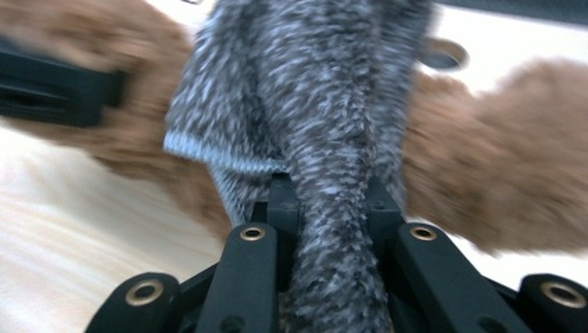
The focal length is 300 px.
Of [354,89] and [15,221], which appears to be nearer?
[354,89]

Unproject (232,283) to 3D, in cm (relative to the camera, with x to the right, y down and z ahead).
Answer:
(-1.2, 2.2, 5.7)

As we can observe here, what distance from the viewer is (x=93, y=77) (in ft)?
0.44

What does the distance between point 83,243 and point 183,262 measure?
0.08 meters

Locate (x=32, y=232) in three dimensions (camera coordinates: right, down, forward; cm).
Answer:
(-20.1, 5.1, 23.0)

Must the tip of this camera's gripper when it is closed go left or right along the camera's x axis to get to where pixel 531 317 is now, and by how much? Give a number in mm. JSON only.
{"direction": "right", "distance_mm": 37}

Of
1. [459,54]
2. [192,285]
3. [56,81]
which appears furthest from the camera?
[459,54]

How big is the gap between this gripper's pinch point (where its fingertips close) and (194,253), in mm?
139

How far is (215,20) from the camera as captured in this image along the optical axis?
87 millimetres

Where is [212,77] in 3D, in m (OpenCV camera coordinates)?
(-0.024, -0.026, 0.089)

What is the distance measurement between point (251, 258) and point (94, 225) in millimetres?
221

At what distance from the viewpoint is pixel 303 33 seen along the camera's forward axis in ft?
0.28

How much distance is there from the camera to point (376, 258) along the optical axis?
0.08 m

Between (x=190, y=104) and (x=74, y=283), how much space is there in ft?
0.64

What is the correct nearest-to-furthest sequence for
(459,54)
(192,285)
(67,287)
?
(192,285) → (67,287) → (459,54)

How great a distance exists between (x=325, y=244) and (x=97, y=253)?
213 millimetres

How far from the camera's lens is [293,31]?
0.282 feet

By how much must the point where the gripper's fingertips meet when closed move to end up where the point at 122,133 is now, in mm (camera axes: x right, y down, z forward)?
(-104, -25, 55)

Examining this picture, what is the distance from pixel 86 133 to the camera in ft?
0.54

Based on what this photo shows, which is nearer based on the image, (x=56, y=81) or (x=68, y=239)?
(x=56, y=81)

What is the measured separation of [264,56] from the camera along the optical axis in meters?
0.09

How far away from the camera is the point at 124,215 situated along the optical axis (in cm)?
23.3

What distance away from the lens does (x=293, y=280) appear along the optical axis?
75 millimetres

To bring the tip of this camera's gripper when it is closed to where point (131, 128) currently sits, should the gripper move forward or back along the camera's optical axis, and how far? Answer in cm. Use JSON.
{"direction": "forward", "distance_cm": 5.5}

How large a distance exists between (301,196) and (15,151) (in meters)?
0.32

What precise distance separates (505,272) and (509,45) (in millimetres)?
236

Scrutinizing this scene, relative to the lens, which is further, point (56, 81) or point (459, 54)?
point (459, 54)
